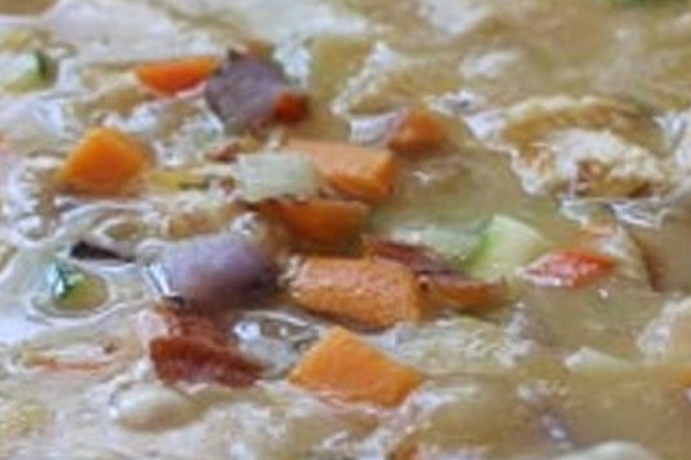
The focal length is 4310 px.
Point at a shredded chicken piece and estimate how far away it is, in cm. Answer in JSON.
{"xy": [580, 147], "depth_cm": 63.0}
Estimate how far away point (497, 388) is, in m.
0.574
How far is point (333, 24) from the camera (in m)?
0.669
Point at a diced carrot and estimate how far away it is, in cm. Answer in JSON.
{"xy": [353, 372], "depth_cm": 57.5}
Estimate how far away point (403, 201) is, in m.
0.621
